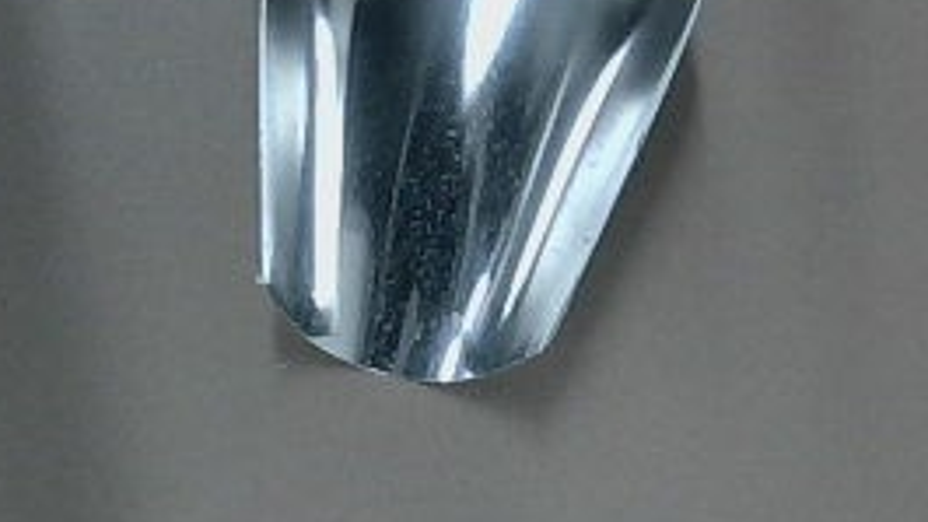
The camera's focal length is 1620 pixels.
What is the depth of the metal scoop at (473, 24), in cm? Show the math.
Actual span ≈ 9.6 cm
Edge pixels: (262, 15), (692, 35)
Span in the image = √((692 − 262)² + (35 − 15)²) = 430 px
Depth = focal length × actual span / span in the image = 1620 × 9.6 / 430 = 36.2 cm
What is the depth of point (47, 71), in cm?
38.6
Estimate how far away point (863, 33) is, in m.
0.382
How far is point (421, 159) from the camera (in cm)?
36.9
